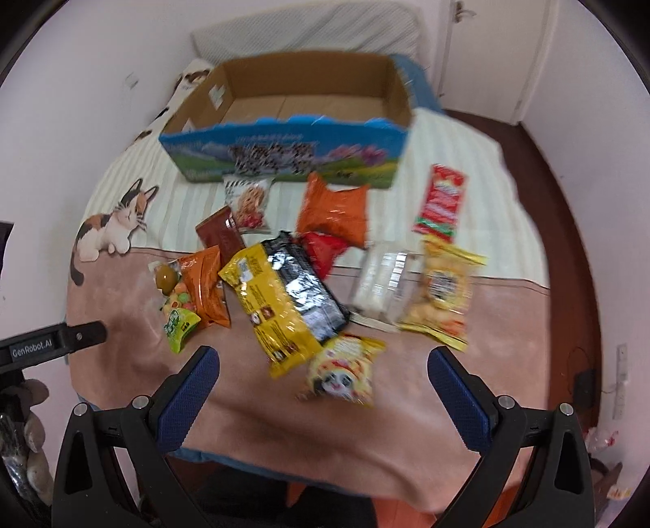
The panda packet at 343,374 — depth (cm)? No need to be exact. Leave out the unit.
27
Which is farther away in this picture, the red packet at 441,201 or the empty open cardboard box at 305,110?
empty open cardboard box
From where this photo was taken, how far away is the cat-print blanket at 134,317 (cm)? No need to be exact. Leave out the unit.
33
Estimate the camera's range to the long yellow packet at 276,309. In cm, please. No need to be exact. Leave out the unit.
30
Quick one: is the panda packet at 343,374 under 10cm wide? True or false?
true
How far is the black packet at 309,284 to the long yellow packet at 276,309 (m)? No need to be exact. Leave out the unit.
0.05
